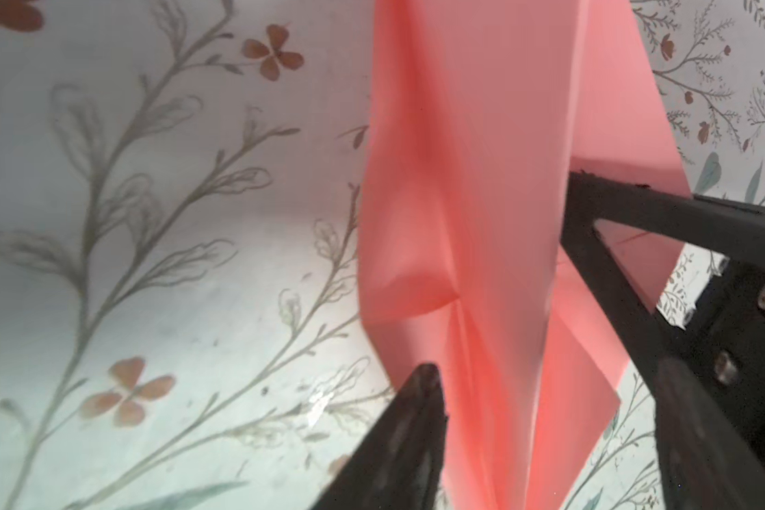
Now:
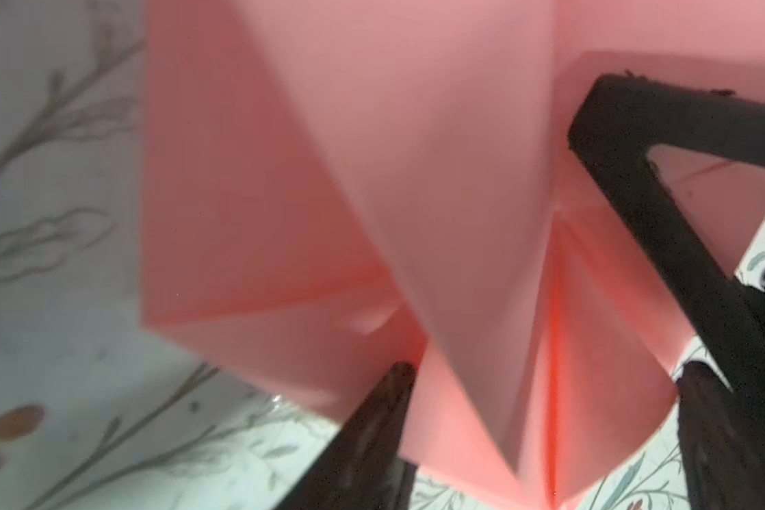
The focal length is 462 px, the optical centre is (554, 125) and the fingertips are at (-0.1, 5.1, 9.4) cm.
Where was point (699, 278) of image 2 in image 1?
[625, 312]
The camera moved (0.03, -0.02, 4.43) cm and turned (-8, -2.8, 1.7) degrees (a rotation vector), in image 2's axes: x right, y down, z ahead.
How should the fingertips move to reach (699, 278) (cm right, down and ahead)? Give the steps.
Same point in image 1: (625, 312)
Lens distortion: small, but non-square pixels can throw off triangulation
Estimated depth ≈ 8.6 cm
Right of the camera ≈ 2.7 cm
Down from the camera ≈ 2.7 cm
From the fingertips = (right, down, depth) − fingertips = (2.7, 2.7, 8.6) − (-0.1, 5.1, 9.4) = (2.8, -2.4, -0.8) cm
Between the fingers? no
